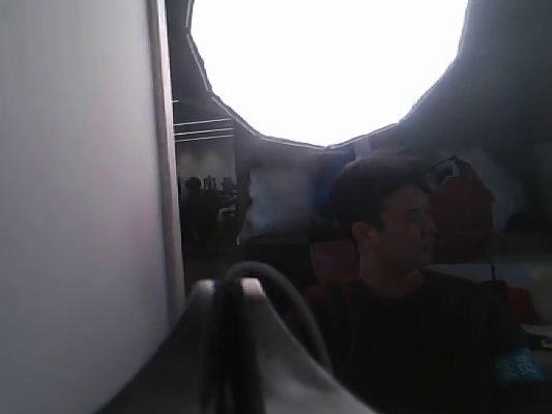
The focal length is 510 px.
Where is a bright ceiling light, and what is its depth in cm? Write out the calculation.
Location: (326, 37)
Edges: (198, 50), (456, 50)
Apparent span = 456 - 198 = 258 px
Physical span ≈ 79.5 cm
Depth = focal length * physical span / apparent span = 510 * 79.5 / 258 = 157.2 cm
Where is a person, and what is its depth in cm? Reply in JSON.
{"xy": [388, 266], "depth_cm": 125.8}
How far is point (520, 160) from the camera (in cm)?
356.3
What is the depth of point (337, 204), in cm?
127.3
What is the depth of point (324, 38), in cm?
159.1
